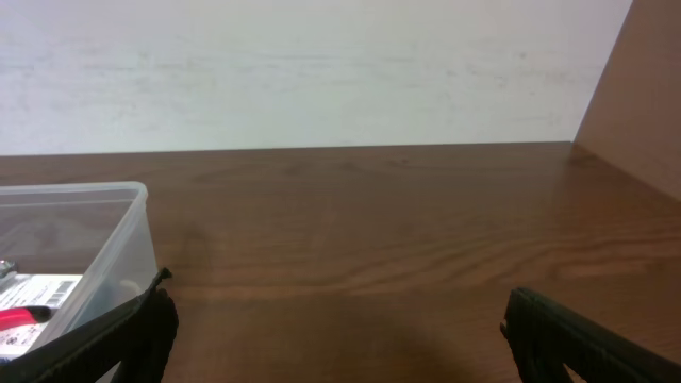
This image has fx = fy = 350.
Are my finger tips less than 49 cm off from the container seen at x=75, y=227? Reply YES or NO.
YES
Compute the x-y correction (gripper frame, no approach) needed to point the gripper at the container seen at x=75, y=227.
left 24.1 cm and down 9.0 cm
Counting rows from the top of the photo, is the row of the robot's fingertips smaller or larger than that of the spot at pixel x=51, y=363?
smaller
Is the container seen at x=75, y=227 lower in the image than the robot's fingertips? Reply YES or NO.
NO
